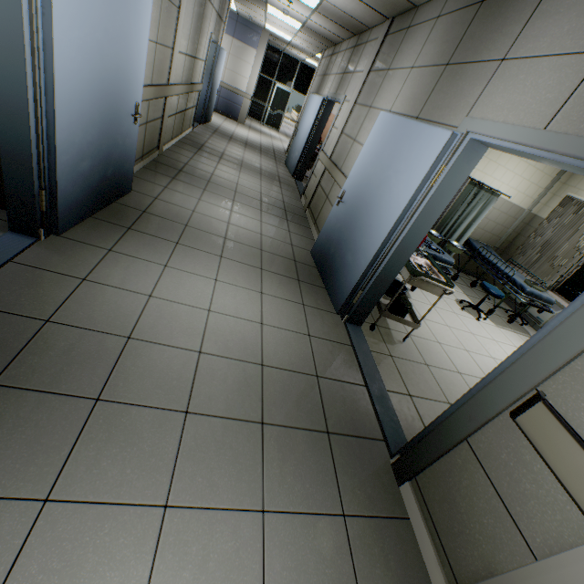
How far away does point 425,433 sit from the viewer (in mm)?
1938

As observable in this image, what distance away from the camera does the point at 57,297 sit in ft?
6.91

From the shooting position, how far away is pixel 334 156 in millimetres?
5418

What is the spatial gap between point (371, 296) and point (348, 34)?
6.57 metres

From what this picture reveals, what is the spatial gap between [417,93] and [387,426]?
11.4ft

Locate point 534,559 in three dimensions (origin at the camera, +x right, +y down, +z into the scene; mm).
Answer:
(1045, 1155, 1260)

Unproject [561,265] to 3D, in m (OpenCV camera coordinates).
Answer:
(5.38, -0.54, 5.83)

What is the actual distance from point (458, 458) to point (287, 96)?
17.3 metres

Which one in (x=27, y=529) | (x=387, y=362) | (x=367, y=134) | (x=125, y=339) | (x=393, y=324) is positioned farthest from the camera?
(x=367, y=134)

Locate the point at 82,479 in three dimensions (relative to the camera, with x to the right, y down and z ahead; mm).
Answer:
(-989, 886, 1379)

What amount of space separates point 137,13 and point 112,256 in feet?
7.12

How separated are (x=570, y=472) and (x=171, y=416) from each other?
1954 mm

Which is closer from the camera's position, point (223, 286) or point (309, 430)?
point (309, 430)

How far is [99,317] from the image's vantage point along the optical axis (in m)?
2.12

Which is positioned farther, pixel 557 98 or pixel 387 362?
pixel 387 362

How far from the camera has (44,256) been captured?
7.75 feet

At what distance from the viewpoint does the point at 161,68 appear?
426 centimetres

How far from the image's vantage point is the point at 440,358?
3607 mm

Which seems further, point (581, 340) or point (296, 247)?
point (296, 247)

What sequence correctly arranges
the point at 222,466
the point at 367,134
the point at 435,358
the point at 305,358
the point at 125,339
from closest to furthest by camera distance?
the point at 222,466, the point at 125,339, the point at 305,358, the point at 435,358, the point at 367,134

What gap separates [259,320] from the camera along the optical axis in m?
2.80

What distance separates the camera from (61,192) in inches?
94.7

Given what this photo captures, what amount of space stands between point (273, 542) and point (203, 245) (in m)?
2.88
